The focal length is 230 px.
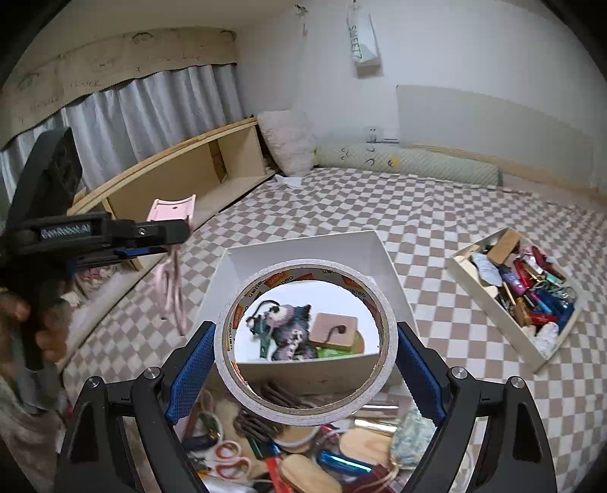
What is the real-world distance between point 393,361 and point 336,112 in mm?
1194

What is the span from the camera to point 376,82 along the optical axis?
801 millimetres

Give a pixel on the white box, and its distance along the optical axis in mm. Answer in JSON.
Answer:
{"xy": [304, 247], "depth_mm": 458}

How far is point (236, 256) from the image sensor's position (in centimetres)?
47.0

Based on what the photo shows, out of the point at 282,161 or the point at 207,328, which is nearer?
the point at 207,328

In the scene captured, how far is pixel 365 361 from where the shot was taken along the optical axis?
0.808 ft

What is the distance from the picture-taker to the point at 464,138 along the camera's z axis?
0.773 metres

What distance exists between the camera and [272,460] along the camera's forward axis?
22.0 centimetres

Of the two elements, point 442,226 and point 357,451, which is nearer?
point 357,451

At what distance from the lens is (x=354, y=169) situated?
3.177 feet

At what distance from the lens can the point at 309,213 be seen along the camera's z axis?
73.1 centimetres

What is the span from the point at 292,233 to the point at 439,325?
18.01 inches

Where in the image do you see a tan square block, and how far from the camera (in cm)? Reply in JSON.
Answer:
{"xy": [336, 328], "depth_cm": 37.7}

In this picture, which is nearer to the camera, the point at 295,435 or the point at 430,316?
the point at 295,435

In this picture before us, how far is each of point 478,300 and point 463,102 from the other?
0.893 m

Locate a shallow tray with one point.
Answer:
(546, 353)

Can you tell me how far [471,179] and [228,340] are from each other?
3.377ft

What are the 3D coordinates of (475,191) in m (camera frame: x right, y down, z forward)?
(0.654, -0.269, 0.703)

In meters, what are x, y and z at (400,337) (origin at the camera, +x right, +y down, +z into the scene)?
(0.043, 0.034, 0.096)

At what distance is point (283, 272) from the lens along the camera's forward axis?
0.421ft

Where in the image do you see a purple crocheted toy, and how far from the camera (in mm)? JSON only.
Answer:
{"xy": [285, 326], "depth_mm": 385}
